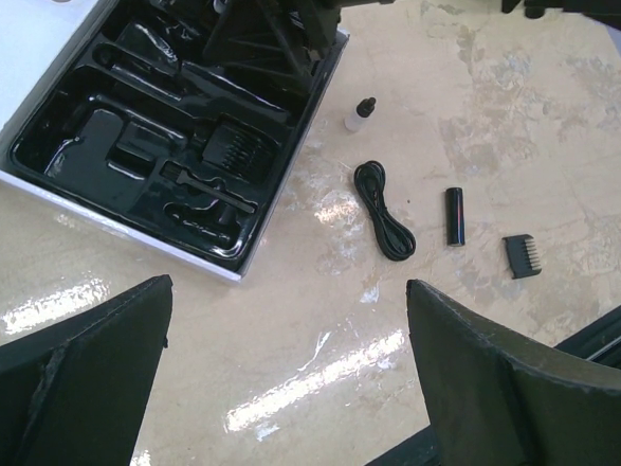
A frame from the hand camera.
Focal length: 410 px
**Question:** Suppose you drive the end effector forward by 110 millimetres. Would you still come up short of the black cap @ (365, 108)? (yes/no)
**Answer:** yes

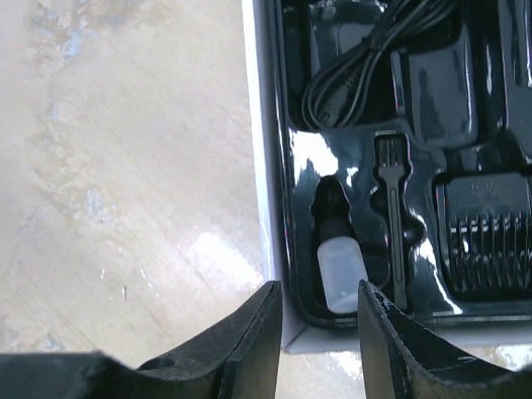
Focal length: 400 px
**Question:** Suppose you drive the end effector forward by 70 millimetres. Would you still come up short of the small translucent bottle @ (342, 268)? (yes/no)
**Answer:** no

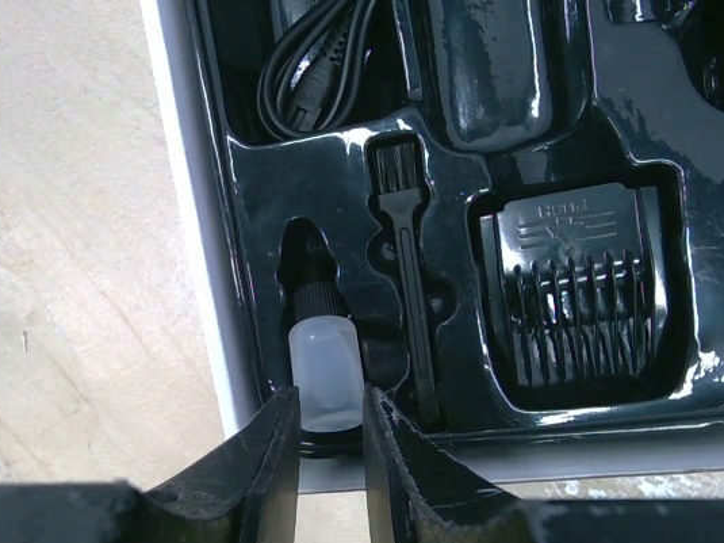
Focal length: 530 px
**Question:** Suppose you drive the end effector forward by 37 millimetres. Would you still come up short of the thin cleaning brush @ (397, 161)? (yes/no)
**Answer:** yes

